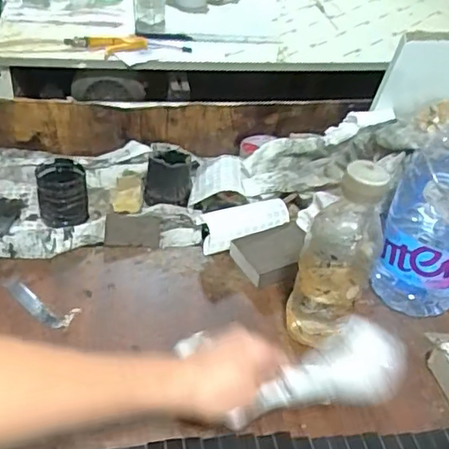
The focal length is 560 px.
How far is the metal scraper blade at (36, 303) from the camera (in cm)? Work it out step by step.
Endpoints: (2, 282), (74, 318)
Real size ~ 9.1 cm
Apparent size = sqrt((74 - 2)**2 + (318 - 282)**2) = 80 px
Depth = focal length * real size / apparent size = 560 * 9.1 / 80 = 63.7 cm
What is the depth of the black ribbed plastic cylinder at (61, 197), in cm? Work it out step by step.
Endpoints: (61, 157), (61, 228)
Real size ~ 9.5 cm
Apparent size = 228 - 157 = 71 px
Depth = focal length * real size / apparent size = 560 * 9.5 / 71 = 74.9 cm
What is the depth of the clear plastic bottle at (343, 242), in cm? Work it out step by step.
Endpoints: (374, 161), (301, 345)
Real size ~ 19.5 cm
Apparent size = sqrt((374 - 301)**2 + (345 - 161)**2) = 198 px
Depth = focal length * real size / apparent size = 560 * 19.5 / 198 = 55.2 cm
